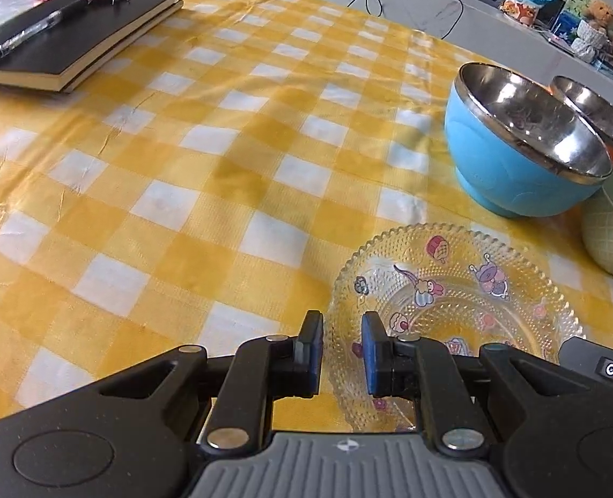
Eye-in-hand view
Figure out the depth difference between the black notebook seen at (65, 34) and the closer counter seen at (130, 202)
Use millimetres. A rough figure will do. Answer in JSON. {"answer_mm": 58}
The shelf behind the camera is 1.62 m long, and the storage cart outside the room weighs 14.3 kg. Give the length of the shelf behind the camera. 1.62 m
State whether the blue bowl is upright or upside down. Upright
Range to the surface at (62, 293)? Use millimetres. A rough figure will do. Answer in JSON. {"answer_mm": 152}
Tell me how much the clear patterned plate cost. Can't tell from the photo
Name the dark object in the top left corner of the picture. A black notebook
